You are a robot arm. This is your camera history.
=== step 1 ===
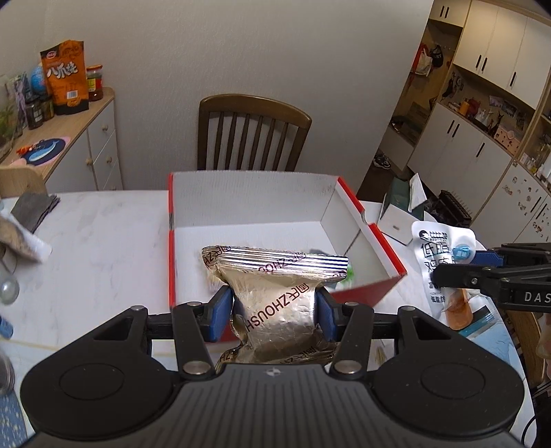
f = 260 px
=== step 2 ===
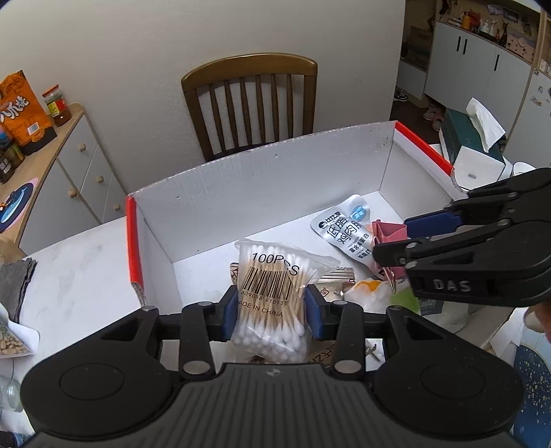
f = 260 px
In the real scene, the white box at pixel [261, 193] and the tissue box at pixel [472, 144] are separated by 31.5 cm, point to point.
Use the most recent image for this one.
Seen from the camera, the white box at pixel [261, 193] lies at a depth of 25.0 cm.
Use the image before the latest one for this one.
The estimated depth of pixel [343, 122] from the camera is 113.3 cm.
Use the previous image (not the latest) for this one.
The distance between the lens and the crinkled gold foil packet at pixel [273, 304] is 13.8 cm.
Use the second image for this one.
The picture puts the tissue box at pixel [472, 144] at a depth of 27.7 cm.
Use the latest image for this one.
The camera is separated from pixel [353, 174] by 28.1 cm.
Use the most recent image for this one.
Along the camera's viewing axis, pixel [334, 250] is 27.3 cm out.
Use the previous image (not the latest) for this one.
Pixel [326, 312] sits 11.7 cm from the camera.
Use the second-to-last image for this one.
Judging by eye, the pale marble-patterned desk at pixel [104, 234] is 36.3 cm from the camera.
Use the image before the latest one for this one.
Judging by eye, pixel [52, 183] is 41.5 cm from the camera.
